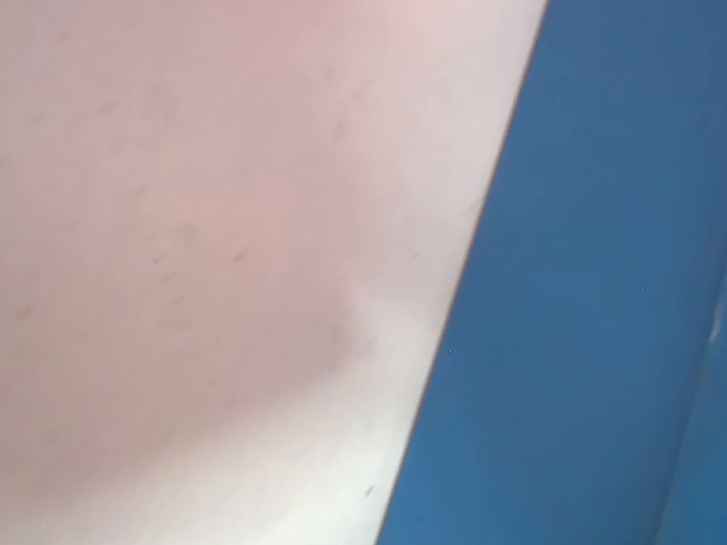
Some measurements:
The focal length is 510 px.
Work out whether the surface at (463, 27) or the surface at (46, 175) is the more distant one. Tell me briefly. Looks like the surface at (463, 27).
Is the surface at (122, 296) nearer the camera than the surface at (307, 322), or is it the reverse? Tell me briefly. The surface at (122, 296) is nearer the lens.
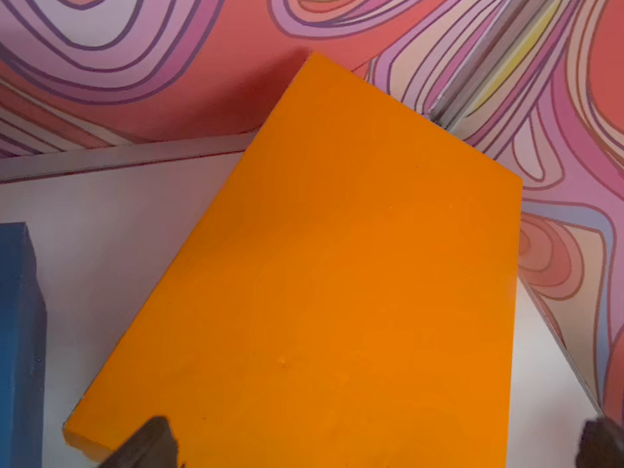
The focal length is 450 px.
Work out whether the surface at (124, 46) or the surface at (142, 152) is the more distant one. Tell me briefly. Looks like the surface at (142, 152).
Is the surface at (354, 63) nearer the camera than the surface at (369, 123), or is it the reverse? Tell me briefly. The surface at (369, 123) is nearer the lens.
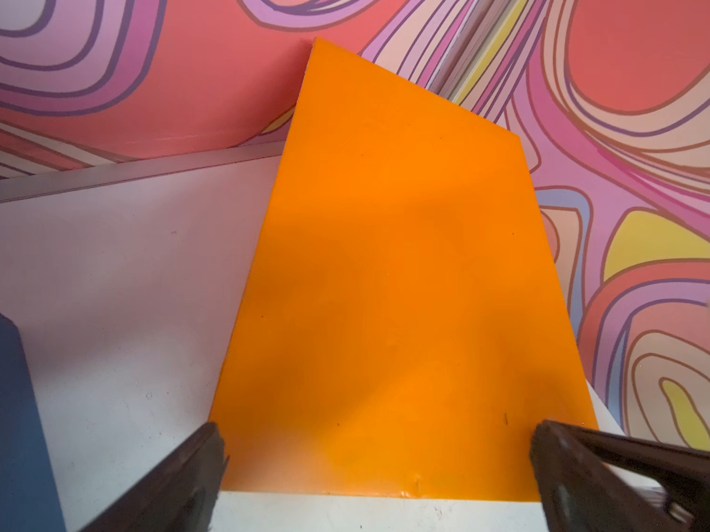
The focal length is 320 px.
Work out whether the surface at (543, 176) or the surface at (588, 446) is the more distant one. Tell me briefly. Looks like the surface at (543, 176).
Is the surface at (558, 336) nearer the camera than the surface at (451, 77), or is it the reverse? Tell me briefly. The surface at (558, 336) is nearer the lens.
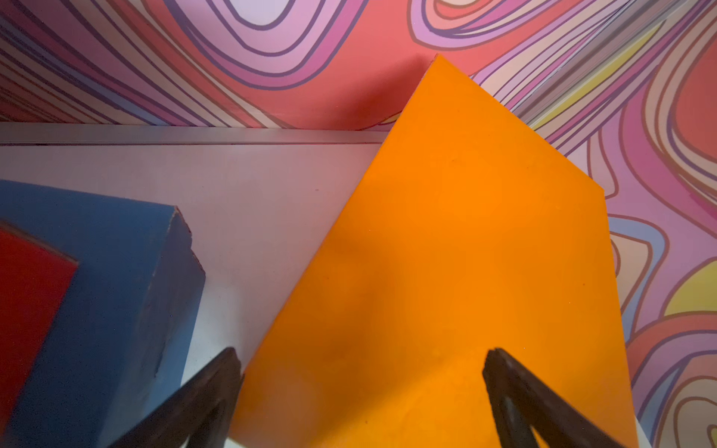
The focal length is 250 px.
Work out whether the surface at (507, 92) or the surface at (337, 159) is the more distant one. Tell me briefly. Looks like the surface at (507, 92).
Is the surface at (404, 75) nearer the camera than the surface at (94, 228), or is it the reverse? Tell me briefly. The surface at (94, 228) is nearer the lens.
